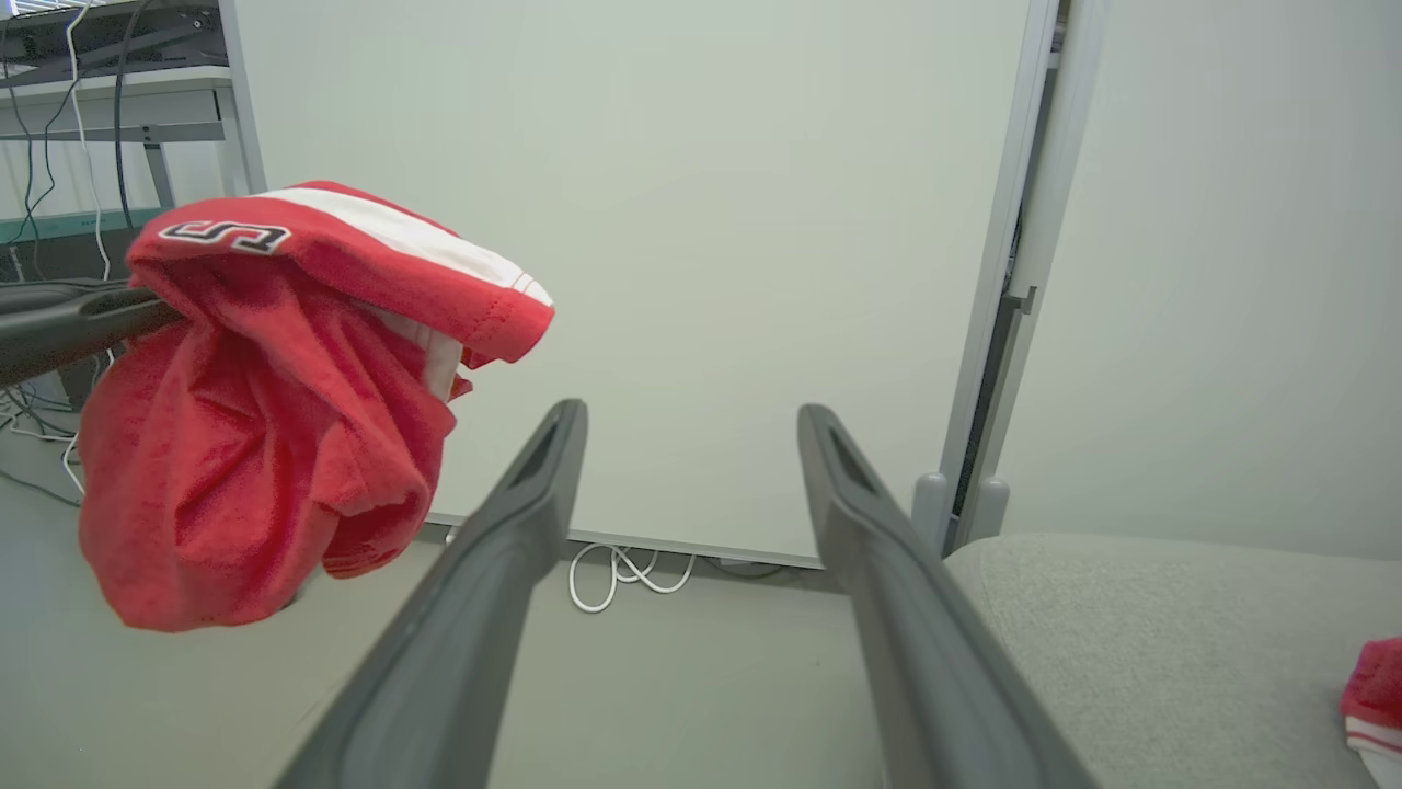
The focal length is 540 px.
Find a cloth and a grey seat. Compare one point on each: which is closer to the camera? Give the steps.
Cloth: at (269, 418), depth ~ 14.3 cm
Grey seat: at (1180, 642), depth ~ 30.7 cm
Comparison: 14.3 < 30.7
Closer to the camera: cloth
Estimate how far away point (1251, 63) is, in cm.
50.6
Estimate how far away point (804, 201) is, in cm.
63.4
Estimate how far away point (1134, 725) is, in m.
0.266
